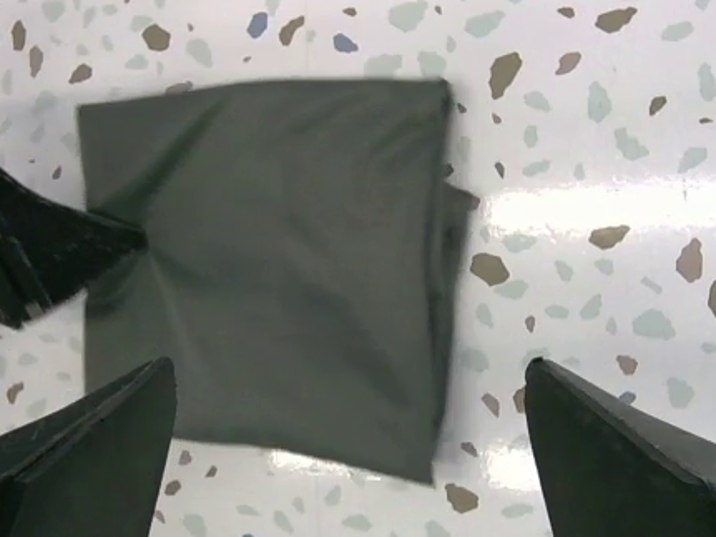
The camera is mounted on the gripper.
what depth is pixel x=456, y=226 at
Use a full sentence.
From the viewpoint of this photo, pixel x=456, y=226 is 36 centimetres away.
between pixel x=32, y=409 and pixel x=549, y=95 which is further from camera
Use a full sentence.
Of pixel x=32, y=409 and pixel x=549, y=95, the more remote from the camera is pixel x=32, y=409.
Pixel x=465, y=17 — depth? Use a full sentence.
The z-distance from the camera to pixel x=465, y=17 is 35 centimetres.
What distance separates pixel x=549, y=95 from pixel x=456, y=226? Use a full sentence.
The direct distance between pixel x=549, y=95 and pixel x=456, y=226 works out to 8 centimetres.
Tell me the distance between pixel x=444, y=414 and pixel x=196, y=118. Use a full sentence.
The Euclidean distance from pixel x=444, y=414 to pixel x=196, y=118 measures 23 centimetres.
